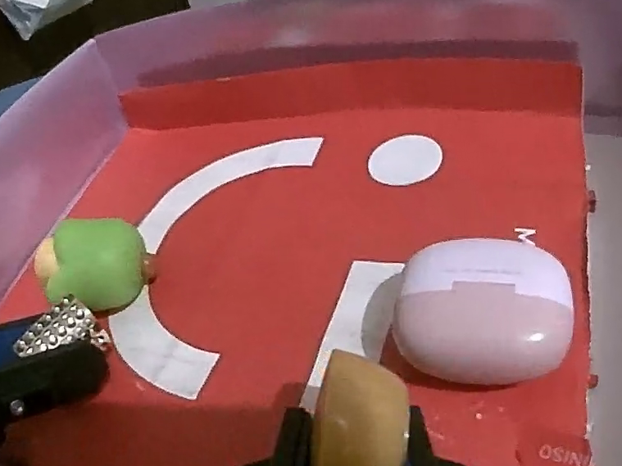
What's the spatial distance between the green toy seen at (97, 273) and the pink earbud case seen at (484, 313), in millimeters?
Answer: It's about 140 millimeters.
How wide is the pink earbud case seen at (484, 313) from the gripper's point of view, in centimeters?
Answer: 5.0 centimeters, roughly.
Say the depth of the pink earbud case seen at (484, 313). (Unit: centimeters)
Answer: It's roughly 12.8 centimeters from the lens.
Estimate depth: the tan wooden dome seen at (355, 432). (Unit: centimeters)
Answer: 9.6 centimeters.
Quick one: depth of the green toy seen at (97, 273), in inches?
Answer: Approximately 6.9 inches.
